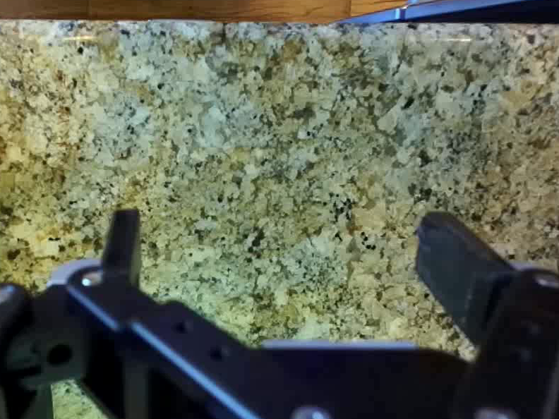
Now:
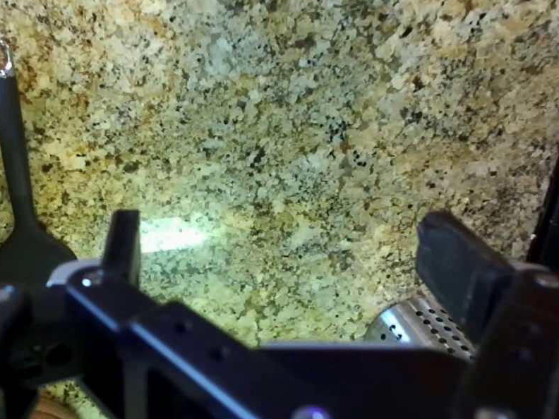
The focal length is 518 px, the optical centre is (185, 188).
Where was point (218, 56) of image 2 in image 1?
[210, 127]
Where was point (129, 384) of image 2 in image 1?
on the gripper
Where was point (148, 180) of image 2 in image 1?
hidden
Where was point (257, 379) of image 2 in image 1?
on the gripper
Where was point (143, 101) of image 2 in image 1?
[127, 176]
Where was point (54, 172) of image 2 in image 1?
[22, 259]
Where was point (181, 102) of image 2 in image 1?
[169, 177]
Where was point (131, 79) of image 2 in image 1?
[114, 151]
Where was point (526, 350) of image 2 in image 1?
on the gripper
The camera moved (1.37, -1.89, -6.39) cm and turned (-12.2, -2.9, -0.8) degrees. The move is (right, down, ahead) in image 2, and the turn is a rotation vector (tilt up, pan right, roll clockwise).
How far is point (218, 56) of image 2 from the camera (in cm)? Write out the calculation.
Same point in image 1: (210, 127)
Lens distortion: small
With the camera's turn undone = (210, 127) rotated by (12.2, 2.9, 0.8) degrees = (240, 11)
Disparity in y = 11 − 56 = -45 px
Pixels from centre = 11 − 188 = -177 px
Depth = (focal length × move down − pixels from centre × move ahead) / disparity = (518 × (-1.89) − (-177) × (-6.39)) / (-45) = (-979.02 − 1131.03) / (-45) = -2110.05 / (-45) = 46.9 cm
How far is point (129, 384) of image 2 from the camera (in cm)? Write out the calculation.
Same point in image 1: it moves with the camera, so can't triangulate
Depth ≈ 9.9 cm
